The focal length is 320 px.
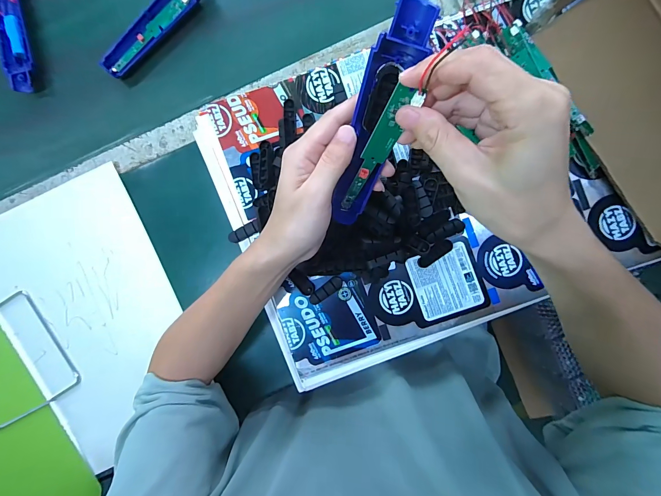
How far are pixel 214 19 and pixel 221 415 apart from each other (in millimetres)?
511

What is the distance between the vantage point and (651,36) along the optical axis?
0.419m

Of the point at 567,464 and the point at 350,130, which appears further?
the point at 567,464

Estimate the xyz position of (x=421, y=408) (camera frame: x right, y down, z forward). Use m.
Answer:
(0.107, 0.189, 0.371)

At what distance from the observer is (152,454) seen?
28.4cm

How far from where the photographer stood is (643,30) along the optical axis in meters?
0.426

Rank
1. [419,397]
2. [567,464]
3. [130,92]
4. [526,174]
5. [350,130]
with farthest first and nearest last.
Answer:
[130,92] → [419,397] → [567,464] → [350,130] → [526,174]

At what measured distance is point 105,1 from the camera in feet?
1.396

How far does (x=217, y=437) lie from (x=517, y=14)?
615mm

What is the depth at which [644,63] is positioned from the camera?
0.434m

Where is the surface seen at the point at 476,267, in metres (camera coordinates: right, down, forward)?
(0.186, 0.025, 0.403)

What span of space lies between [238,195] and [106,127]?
212 mm

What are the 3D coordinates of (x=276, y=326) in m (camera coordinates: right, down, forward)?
(-0.071, 0.104, 0.416)

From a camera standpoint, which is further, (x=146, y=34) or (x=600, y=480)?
(x=146, y=34)

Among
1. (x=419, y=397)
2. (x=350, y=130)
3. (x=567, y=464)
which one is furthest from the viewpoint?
(x=419, y=397)

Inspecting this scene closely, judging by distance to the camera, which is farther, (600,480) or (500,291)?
(500,291)

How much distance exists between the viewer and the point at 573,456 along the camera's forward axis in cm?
28.3

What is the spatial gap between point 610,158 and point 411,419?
505mm

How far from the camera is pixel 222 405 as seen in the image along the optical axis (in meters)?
0.358

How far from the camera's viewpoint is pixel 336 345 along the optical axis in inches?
15.91

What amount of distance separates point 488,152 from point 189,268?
376 millimetres

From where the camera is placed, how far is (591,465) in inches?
10.34

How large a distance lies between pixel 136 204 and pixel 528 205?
445mm
